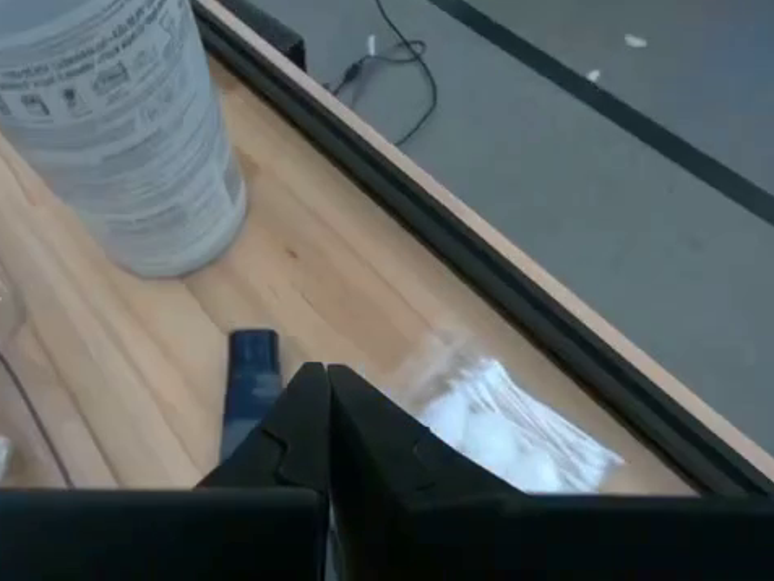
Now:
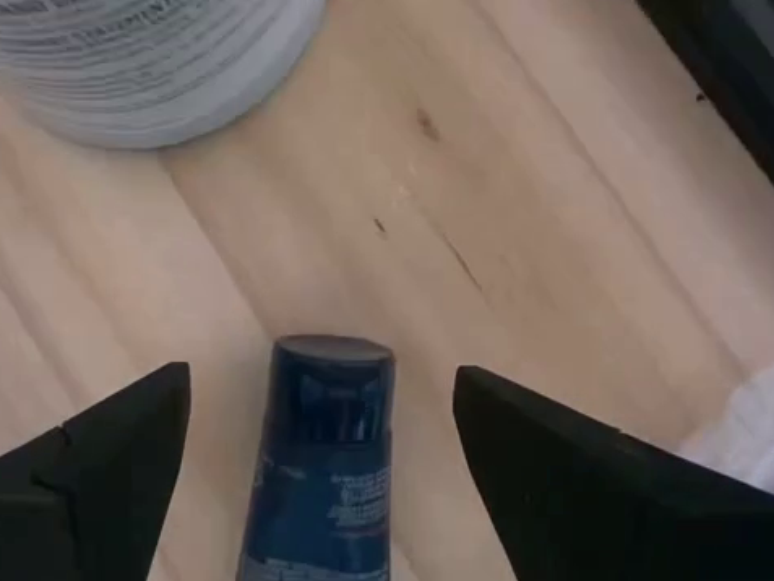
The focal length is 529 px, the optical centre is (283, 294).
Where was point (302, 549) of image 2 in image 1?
[246, 416]
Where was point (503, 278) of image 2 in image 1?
[331, 308]
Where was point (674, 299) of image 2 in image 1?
[405, 306]
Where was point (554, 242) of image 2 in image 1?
[351, 291]
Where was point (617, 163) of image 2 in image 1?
[372, 256]
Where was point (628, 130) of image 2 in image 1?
[375, 244]
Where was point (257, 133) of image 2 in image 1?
[221, 266]
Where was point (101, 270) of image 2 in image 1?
[155, 330]
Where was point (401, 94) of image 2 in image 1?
[280, 243]
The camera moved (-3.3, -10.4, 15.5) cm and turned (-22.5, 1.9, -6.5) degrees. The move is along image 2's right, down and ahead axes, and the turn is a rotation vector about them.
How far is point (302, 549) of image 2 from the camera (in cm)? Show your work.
In image 1: (246, 416)
Lens distortion: small
With the camera's turn undone = (246, 416) rotated by (22.5, -1.9, 6.5) degrees = (227, 200)
Parallax in y = 200 - 549 = -349 px
Pixels from centre = 200 - 294 = -94 px
Depth = (focal length * move down - pixels from centre * move ahead) / parallax = (529 * (-10.4) - (-94) * 15.5) / (-349) = (-5501.6 - (-1457)) / (-349) = -4044.6 / (-349) = 11.6 cm
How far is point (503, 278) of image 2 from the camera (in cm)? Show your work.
In image 1: (331, 308)
Lens distortion: small
With the camera's turn undone = (331, 308) rotated by (22.5, -1.9, 6.5) degrees = (326, 97)
Parallax in y = 97 - 278 = -181 px
Pixels from centre = 97 - 294 = -197 px
Depth = (focal length * move down - pixels from centre * move ahead) / parallax = (529 * (-10.4) - (-197) * 15.5) / (-181) = (-5501.6 - (-3053.5)) / (-181) = -2448.1 / (-181) = 13.5 cm
